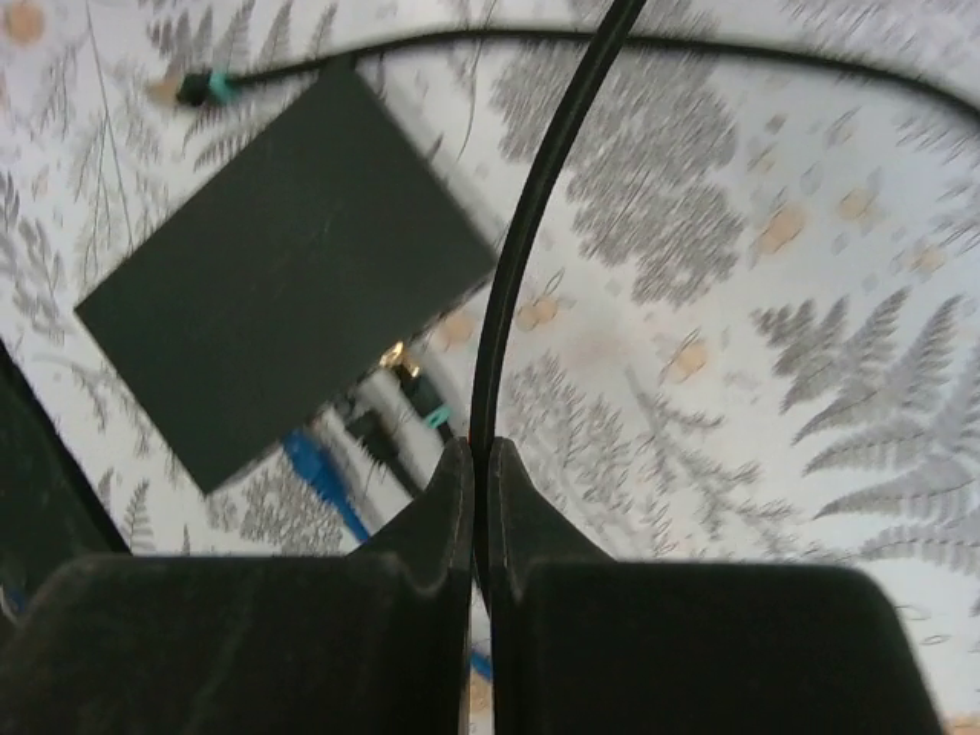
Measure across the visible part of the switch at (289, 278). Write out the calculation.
Physical span ~ 9.9 cm
Edges: (211, 178), (364, 373)
Apparent span = sqrt((364 - 211)**2 + (373 - 178)**2) = 248 px
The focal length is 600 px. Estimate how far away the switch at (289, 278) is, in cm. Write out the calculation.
Distance from the camera = focal length * physical span / apparent span = 600 * 9.9 / 248 = 24.0 cm
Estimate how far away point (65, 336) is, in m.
0.285
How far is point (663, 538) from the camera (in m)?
0.243
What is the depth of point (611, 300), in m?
0.239
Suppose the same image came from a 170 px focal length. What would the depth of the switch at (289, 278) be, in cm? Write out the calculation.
Distance from the camera = focal length * physical span / apparent span = 170 * 9.9 / 248 = 6.8 cm
